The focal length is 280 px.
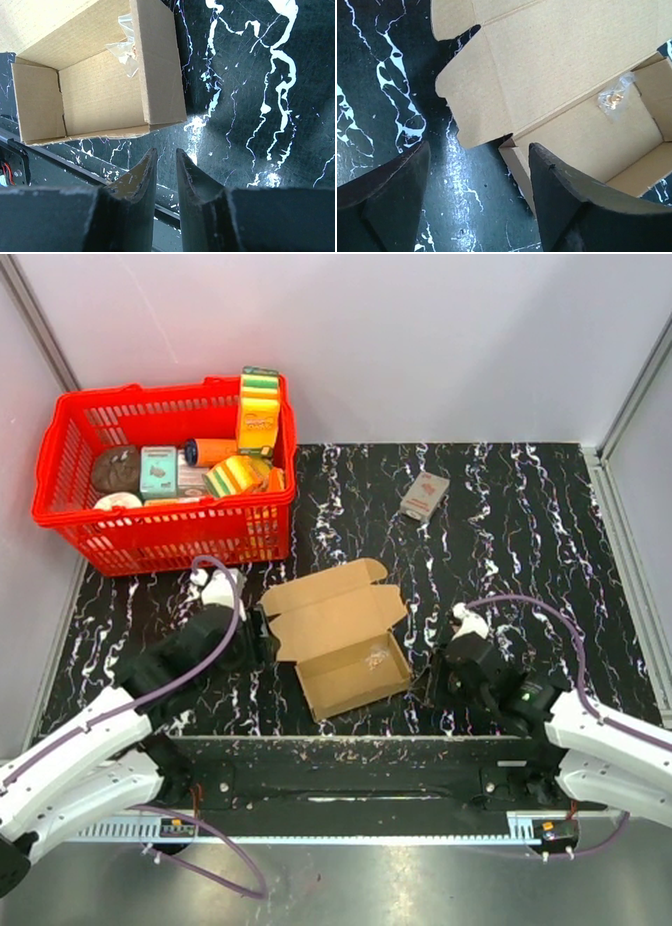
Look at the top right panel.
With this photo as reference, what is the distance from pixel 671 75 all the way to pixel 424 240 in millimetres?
283

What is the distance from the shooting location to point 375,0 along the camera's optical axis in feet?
0.75

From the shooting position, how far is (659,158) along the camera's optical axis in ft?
1.05

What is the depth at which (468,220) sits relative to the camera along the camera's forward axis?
268 mm

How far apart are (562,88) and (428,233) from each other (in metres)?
0.17

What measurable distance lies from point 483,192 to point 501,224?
3.8 cm

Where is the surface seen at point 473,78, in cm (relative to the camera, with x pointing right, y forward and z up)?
(-2.1, 18.9, 3.2)

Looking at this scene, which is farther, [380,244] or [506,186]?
[506,186]

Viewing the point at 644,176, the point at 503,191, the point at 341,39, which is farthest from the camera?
the point at 644,176

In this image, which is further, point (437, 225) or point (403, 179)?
point (437, 225)

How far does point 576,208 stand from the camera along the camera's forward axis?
0.08 meters

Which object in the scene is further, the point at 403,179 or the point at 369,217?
the point at 403,179

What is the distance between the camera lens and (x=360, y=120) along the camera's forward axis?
23.0 cm

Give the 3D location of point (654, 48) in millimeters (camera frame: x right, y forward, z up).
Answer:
(140, 270, 73)

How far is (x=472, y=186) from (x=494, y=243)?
62 mm

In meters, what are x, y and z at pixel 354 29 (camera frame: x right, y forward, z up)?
(-0.127, 0.225, 0.081)

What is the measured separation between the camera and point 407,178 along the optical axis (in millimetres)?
103

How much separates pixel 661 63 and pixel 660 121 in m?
0.07

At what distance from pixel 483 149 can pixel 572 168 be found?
17.0cm

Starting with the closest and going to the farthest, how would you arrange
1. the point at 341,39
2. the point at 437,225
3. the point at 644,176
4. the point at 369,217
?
the point at 369,217, the point at 341,39, the point at 437,225, the point at 644,176

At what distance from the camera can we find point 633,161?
0.33 m

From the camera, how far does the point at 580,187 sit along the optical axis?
0.09 m

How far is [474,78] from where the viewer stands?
0.19 meters
